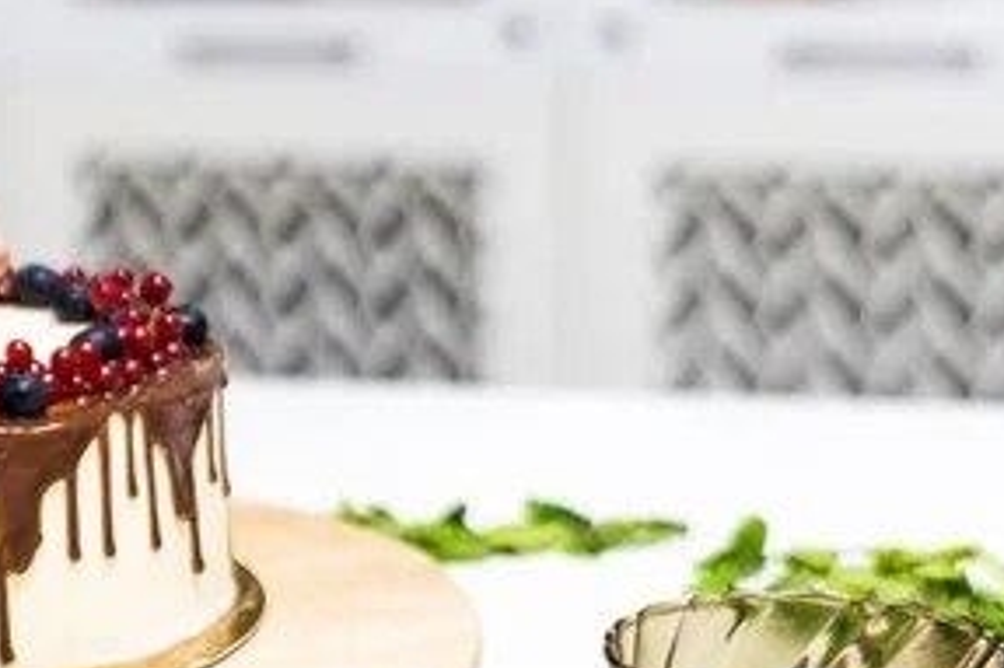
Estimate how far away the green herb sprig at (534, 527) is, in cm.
133.8
